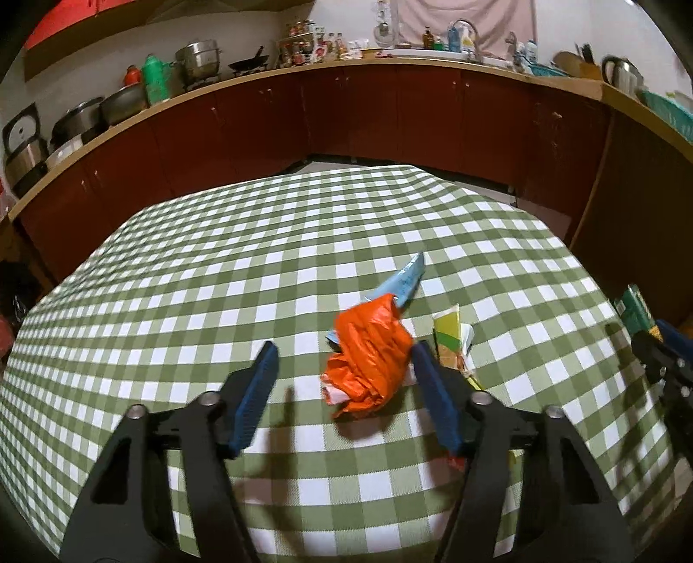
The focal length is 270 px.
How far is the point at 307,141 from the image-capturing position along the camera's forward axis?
1.75 meters

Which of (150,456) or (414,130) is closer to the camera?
(150,456)

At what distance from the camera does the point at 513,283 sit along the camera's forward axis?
16.8 centimetres

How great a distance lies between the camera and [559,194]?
51.4 cm

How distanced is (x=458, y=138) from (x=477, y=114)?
0.20 m

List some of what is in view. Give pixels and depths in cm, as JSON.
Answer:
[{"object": "yellow-green wrapper", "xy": [451, 334], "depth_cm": 13.3}, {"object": "blue wrapper", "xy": [405, 277], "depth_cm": 16.7}, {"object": "orange plastic bag", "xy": [368, 360], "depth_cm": 10.9}]

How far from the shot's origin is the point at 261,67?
4.323ft

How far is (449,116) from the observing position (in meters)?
1.24

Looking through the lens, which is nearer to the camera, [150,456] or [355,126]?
[150,456]

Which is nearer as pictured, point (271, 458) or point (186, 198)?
point (271, 458)

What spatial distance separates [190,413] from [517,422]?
102mm

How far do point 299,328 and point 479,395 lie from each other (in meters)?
0.12

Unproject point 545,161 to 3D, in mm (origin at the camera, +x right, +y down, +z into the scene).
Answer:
(694, -423, 685)

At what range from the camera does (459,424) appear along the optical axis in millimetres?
67

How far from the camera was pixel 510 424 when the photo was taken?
0.202ft

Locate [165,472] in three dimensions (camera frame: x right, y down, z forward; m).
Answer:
(-0.055, 0.058, 0.050)

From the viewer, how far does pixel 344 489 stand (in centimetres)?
9.8

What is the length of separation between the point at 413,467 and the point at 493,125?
5.305 feet
